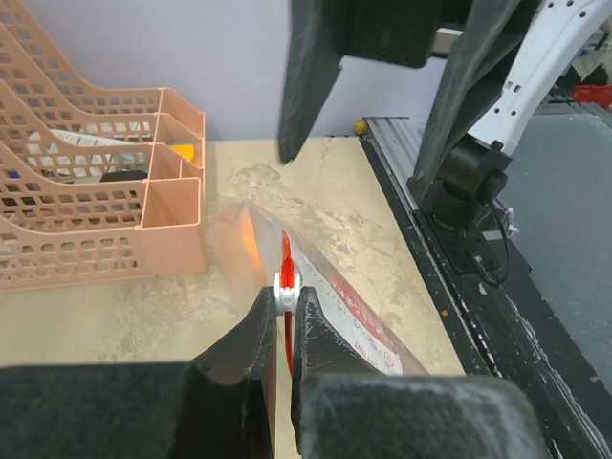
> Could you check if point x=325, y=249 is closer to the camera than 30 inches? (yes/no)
yes
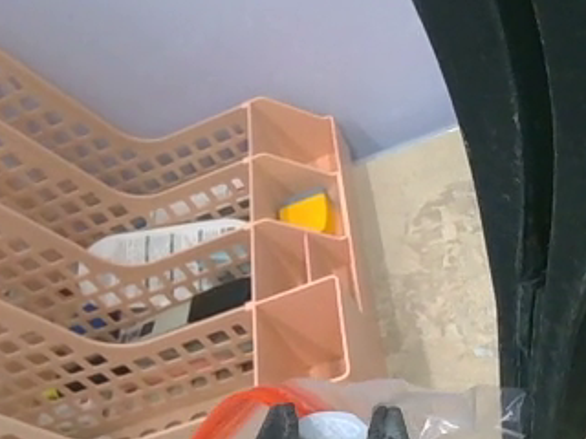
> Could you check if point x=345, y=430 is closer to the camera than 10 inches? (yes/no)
yes
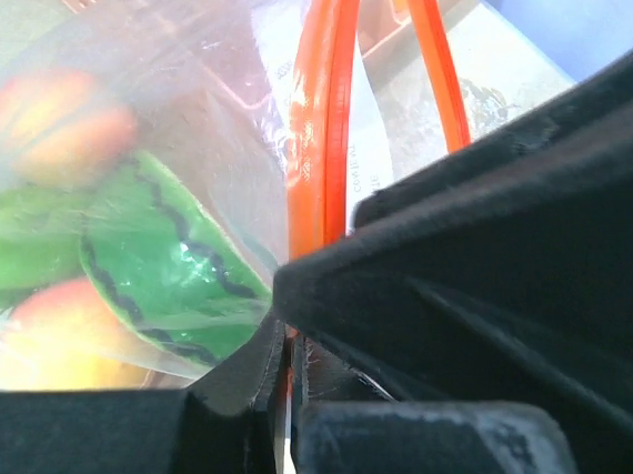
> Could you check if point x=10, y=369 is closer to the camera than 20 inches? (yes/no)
yes
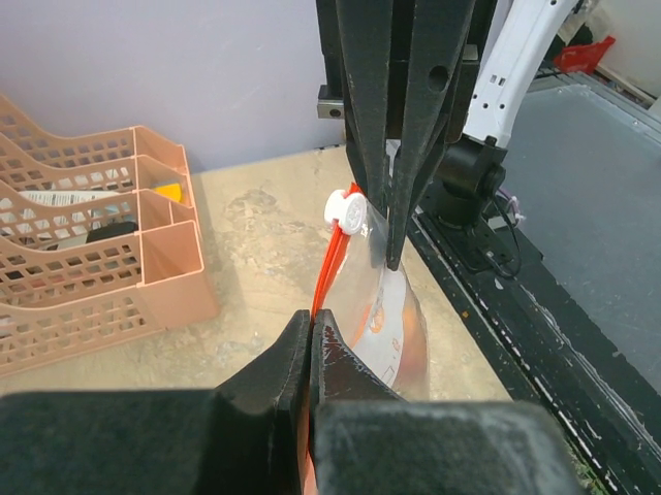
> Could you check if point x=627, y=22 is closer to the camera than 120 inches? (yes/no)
yes
